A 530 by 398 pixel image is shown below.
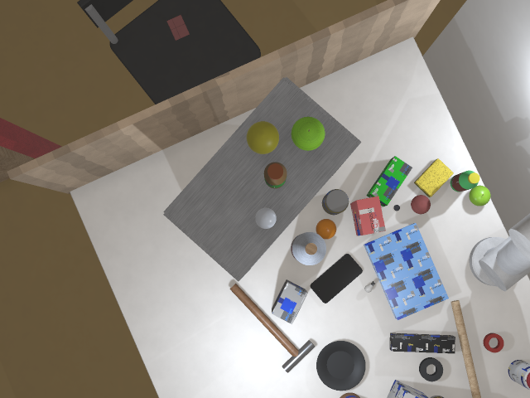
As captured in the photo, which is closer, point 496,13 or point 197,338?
point 496,13

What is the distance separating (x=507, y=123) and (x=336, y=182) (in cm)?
57.2

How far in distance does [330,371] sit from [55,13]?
2.037 m

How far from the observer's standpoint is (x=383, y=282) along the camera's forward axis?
6.407 ft

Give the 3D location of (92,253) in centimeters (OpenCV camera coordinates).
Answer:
(-75.6, 23.8, 293.1)

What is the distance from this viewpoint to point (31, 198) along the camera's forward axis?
295.1 centimetres

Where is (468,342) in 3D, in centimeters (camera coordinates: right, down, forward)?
(59.1, 41.8, 194.6)

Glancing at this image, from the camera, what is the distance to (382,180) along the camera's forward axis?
6.322 feet

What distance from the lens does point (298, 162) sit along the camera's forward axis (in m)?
1.389

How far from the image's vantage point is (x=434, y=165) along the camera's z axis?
1.980 metres

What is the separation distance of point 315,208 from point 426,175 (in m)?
0.344

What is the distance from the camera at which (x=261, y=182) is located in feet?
4.549

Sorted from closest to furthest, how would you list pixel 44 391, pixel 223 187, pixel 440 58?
pixel 223 187
pixel 440 58
pixel 44 391

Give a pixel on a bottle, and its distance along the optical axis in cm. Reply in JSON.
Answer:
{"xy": [308, 248], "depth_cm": 168.2}

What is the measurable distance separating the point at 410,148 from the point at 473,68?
376 millimetres

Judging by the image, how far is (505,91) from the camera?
1.989 m

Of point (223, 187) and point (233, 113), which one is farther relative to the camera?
point (233, 113)

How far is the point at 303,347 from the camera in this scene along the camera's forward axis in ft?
6.395
